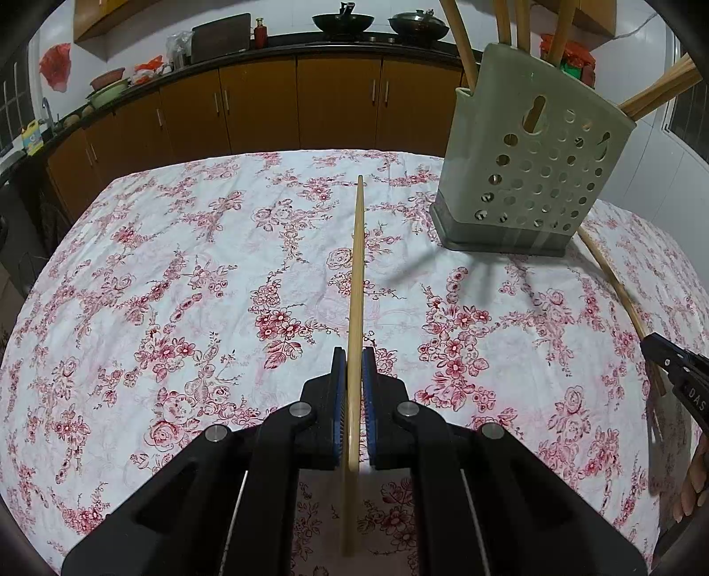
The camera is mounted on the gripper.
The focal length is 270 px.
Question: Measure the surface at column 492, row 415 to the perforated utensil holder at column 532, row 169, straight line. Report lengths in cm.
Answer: A string stretched from the surface at column 492, row 415 to the perforated utensil holder at column 532, row 169 would measure 14.6 centimetres.

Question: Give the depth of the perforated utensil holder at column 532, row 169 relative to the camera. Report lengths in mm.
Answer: The camera is separated from the perforated utensil holder at column 532, row 169 by 134 millimetres.

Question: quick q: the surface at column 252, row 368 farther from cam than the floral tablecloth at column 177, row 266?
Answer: no

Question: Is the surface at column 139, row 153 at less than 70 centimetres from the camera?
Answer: no

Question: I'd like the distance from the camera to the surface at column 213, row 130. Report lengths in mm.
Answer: The surface at column 213, row 130 has a depth from the camera of 1105 millimetres.

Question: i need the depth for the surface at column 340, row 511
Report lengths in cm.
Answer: From the viewpoint of this photo, the surface at column 340, row 511 is 8.6 centimetres away.

